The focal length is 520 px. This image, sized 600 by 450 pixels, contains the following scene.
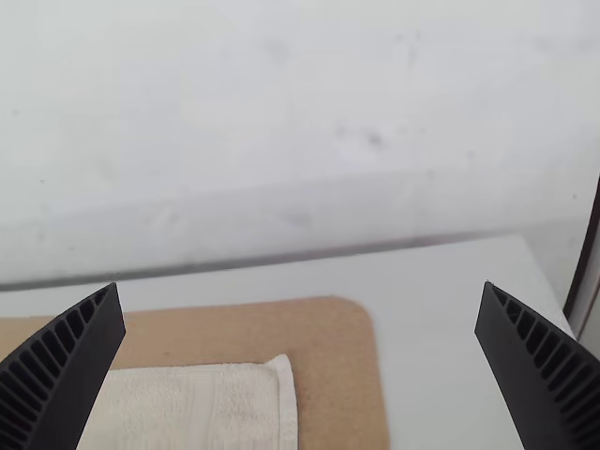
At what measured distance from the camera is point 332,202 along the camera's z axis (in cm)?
80.0

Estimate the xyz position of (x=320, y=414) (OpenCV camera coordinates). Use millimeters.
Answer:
(10, 135, 372)

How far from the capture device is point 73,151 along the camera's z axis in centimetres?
72.2

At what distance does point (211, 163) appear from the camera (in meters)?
0.751

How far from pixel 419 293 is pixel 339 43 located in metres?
0.361

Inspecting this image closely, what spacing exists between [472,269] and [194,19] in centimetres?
46.3

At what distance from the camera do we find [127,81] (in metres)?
0.660

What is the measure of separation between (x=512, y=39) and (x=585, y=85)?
159 mm

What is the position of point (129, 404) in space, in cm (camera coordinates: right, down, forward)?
(-14.9, 14.2, 39.2)

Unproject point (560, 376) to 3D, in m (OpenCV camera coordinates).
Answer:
(0.055, 0.030, 0.095)

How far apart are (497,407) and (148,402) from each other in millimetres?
282

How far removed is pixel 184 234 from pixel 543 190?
0.610 metres

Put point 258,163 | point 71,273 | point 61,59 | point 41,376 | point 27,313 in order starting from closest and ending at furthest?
point 41,376 → point 27,313 → point 61,59 → point 258,163 → point 71,273

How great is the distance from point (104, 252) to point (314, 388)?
1.935 feet

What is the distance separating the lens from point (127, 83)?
663 millimetres

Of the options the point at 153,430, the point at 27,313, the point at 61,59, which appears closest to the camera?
the point at 153,430

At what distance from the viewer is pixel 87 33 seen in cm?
60.7

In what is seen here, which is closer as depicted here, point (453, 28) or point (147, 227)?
point (453, 28)

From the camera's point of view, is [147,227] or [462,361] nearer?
[462,361]

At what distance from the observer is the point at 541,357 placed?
0.104 meters

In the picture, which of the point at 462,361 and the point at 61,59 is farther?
the point at 61,59

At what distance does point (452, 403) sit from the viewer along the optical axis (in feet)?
1.195

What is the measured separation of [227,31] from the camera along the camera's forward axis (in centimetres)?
62.7
